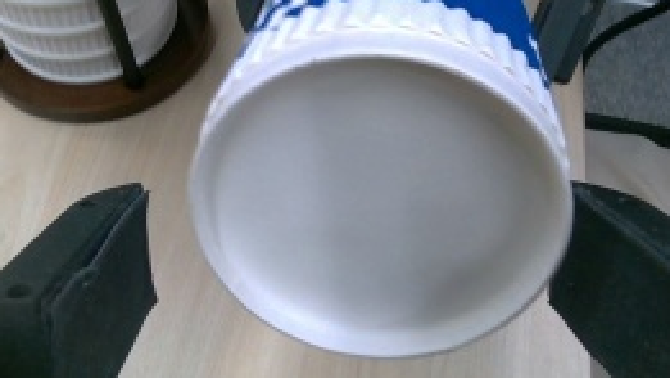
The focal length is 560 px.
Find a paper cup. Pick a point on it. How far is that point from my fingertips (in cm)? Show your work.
Where the fingertips would meet: at (345, 217), depth ≈ 11.4 cm
Paper cup: at (378, 183), depth ≈ 8.6 cm
Forward = object depth - fingertip depth = 8.6 - 11.4 = -2.8 cm
Right of the fingertips ≈ 0.3 cm
Down from the fingertips ≈ -0.7 cm
Straight-line distance = √(forward² + right² + down²) = √((-2.8)² + 0.3² + (-0.7)²) = 2.9 cm
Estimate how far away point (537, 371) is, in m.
0.207
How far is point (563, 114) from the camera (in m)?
0.263
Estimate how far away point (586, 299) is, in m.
0.083
